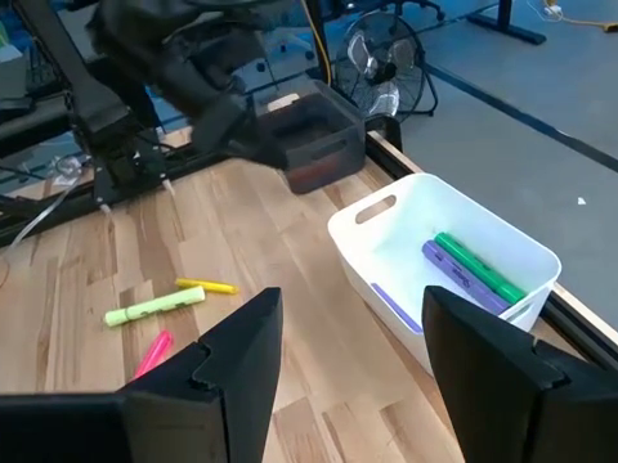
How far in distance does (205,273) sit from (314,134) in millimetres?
336

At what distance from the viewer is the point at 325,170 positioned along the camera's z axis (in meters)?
0.604

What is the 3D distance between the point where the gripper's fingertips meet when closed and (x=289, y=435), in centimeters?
30.8

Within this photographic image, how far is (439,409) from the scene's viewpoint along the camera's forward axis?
0.358 m

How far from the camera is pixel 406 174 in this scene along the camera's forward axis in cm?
59.2

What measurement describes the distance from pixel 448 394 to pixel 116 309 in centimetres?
51.9

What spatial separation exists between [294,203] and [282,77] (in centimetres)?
285.2

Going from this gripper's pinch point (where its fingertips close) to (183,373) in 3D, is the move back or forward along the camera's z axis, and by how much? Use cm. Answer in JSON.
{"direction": "back", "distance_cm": 4.6}

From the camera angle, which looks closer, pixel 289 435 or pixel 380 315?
pixel 289 435

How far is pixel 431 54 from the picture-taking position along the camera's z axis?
293.8 centimetres

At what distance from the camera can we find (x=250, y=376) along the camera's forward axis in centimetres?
7.4

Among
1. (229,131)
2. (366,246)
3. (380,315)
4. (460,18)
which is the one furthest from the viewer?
(460,18)

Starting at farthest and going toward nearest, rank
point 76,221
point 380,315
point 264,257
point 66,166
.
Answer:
point 66,166
point 76,221
point 264,257
point 380,315

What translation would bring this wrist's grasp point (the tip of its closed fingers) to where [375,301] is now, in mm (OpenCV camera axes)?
(54, 52, 305)

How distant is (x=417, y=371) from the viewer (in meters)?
0.387

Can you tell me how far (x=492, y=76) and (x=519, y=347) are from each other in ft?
9.435

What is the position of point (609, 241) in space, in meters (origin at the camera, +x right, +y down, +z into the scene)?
(1.090, 0.035, 1.468)

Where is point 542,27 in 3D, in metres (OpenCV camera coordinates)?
(1.671, -1.459, 2.902)

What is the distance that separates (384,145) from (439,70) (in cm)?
243.3

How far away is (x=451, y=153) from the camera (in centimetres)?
205.4

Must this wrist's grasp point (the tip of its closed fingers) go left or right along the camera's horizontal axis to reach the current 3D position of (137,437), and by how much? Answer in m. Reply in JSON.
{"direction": "left", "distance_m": 0.029}

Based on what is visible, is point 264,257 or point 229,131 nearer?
point 229,131

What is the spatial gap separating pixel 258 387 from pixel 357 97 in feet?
7.531

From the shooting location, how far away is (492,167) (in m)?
1.907

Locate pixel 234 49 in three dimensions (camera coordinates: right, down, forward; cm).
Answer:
(-6.8, -16.9, 38.6)

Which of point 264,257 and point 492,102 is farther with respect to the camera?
point 492,102

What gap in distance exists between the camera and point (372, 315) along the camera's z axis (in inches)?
17.41
